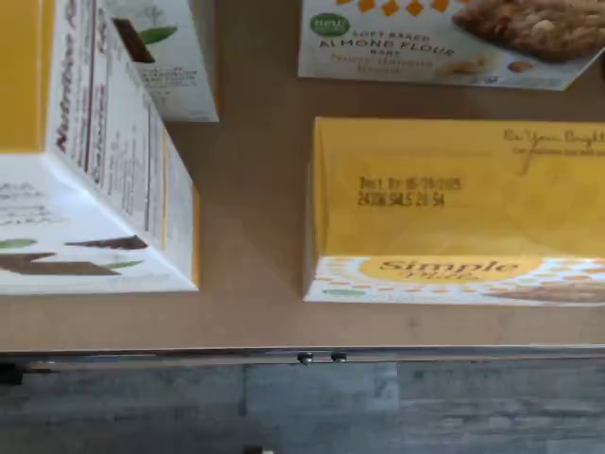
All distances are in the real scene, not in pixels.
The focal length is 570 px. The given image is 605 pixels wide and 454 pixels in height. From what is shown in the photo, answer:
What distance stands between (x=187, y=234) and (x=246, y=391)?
77.1cm

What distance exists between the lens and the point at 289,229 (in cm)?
30.5

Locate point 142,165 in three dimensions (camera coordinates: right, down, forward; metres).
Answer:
(-0.052, -0.022, 0.177)

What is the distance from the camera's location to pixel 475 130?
18.3 centimetres

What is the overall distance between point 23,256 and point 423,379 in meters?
0.898

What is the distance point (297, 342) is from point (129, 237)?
0.141 meters

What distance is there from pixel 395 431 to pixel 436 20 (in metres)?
0.838

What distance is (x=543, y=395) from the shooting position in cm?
100.3

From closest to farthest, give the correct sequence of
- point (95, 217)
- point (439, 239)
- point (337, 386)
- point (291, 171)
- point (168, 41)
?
1. point (95, 217)
2. point (439, 239)
3. point (168, 41)
4. point (291, 171)
5. point (337, 386)

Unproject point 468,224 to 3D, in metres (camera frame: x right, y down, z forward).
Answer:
(0.049, -0.004, 0.177)

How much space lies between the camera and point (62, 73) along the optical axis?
115 mm

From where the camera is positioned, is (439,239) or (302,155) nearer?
(439,239)

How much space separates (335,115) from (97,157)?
20.3 cm

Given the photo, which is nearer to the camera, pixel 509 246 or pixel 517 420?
pixel 509 246

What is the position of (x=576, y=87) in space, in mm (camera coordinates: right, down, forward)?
(156, -88, 337)

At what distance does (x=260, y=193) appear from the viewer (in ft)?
1.012

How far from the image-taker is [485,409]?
99.4cm

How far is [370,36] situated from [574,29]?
0.097m

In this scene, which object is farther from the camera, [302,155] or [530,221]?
[302,155]

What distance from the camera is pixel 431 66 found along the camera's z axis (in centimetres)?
30.9

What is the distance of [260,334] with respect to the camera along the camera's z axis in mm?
293

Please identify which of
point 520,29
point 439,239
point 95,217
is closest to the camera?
point 95,217

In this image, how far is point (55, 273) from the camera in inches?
8.56
